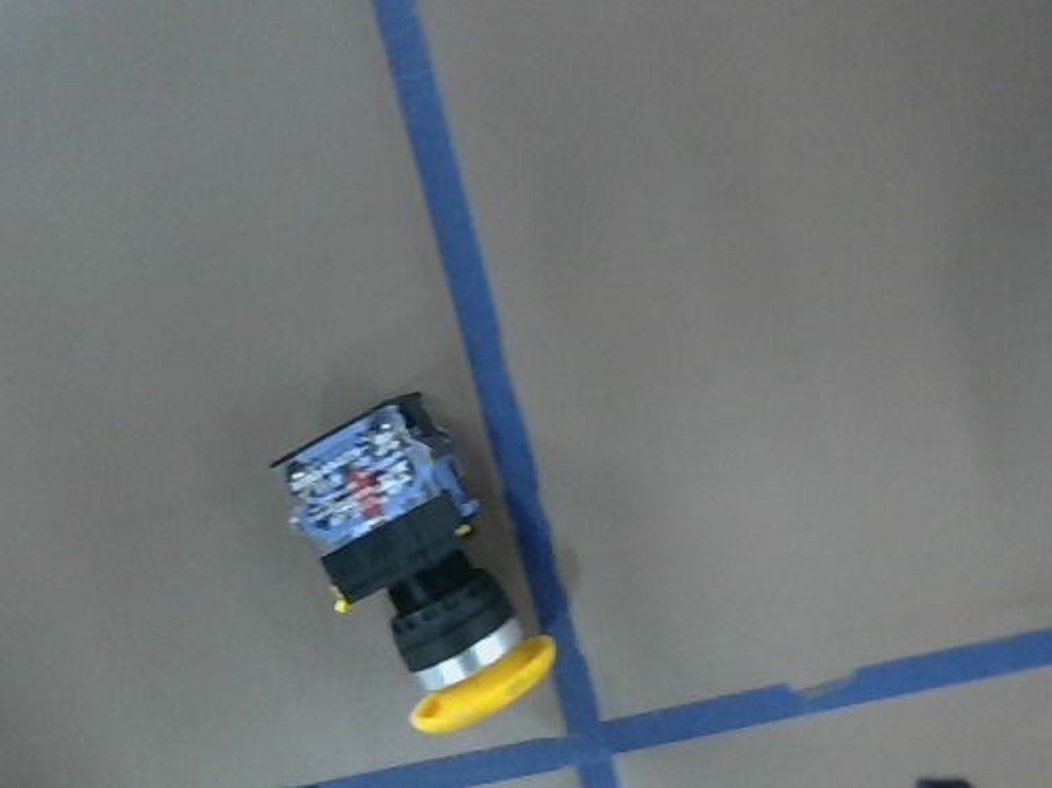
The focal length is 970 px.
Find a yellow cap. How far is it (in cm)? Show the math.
Pixel: (486, 692)
Endpoints: (417, 728), (555, 650)
Span in pixels = √((555 − 417)² + (728 − 650)²) = 159 px
Physical span ≈ 3.7 cm
Depth = focal length × physical span ÷ span in pixels = 970 × 3.7 ÷ 159 = 22.6 cm
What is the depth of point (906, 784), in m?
0.252
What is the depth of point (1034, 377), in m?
0.230
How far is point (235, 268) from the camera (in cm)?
24.3
